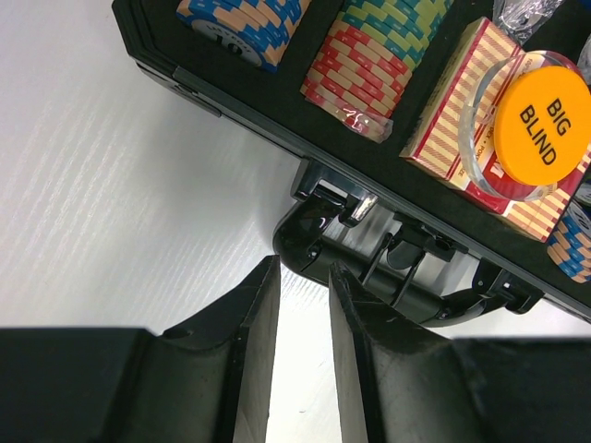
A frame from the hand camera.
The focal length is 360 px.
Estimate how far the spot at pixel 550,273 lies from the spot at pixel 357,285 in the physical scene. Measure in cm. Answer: They're about 15 cm apart.
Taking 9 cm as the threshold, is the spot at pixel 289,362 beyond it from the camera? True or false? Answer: true
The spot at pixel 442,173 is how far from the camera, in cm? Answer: Looks like 16 cm.
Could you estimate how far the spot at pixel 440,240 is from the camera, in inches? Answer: I'd say 7 in.
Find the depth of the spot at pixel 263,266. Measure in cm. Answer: The camera is 13 cm from the spot at pixel 263,266.
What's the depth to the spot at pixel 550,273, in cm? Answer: Looks like 20 cm.
